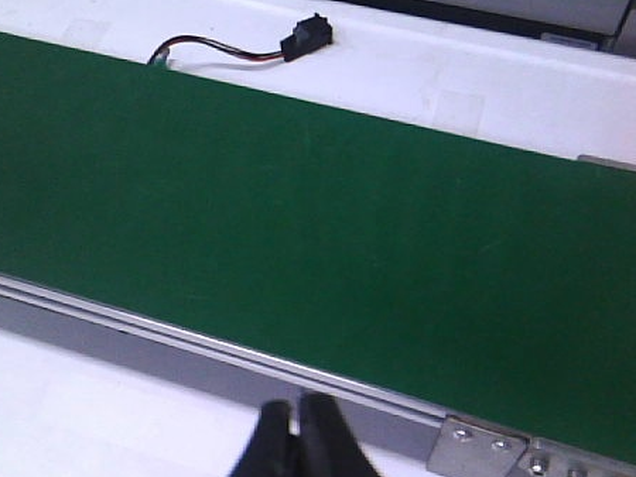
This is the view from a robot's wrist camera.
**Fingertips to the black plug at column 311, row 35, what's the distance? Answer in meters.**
I'd put it at 0.423 meters.

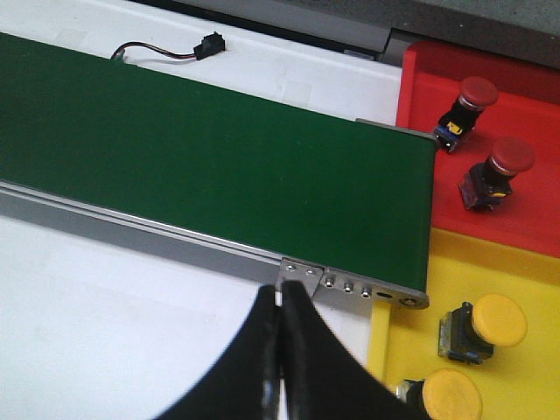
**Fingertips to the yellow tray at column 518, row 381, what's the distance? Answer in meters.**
I'd put it at 0.332 meters.

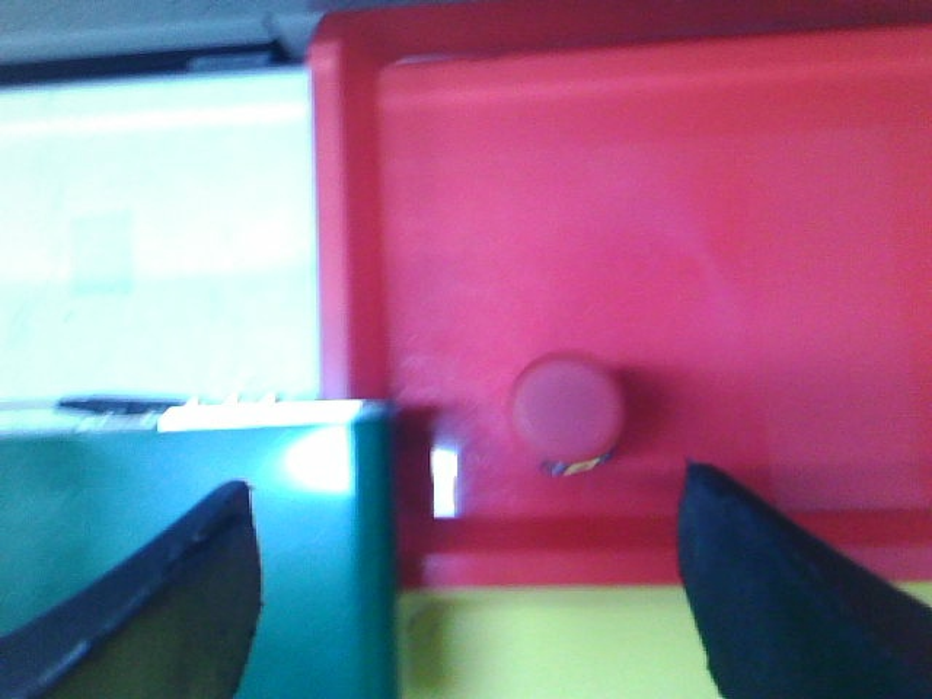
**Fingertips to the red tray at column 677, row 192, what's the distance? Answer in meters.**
I'd put it at 0.238 meters.

